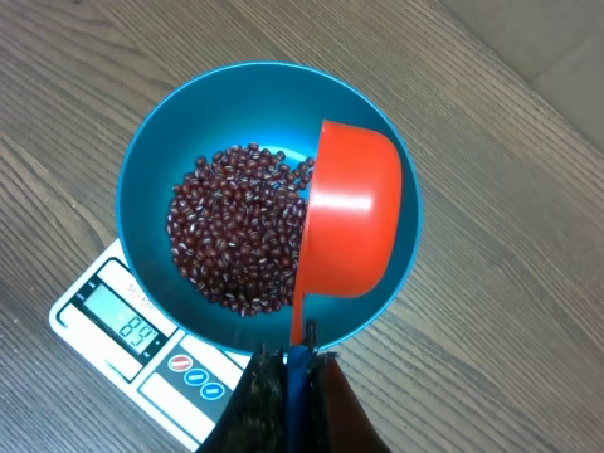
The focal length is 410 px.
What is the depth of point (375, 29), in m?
0.38
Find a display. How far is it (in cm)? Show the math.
Position in the image: (103, 303)
Endpoints: (91, 293), (149, 344)
Apparent span = sqrt((149 - 91)^2 + (344 - 293)^2) = 77 px
Real span: about 5.2 cm
Depth = focal length * real span / apparent span = 410 * 5.2 / 77 = 27.7 cm
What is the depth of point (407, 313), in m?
0.33
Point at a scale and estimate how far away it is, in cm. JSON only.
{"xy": [171, 371], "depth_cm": 27.3}
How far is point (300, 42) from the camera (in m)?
0.36
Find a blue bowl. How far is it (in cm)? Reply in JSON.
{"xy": [263, 102], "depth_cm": 26.7}
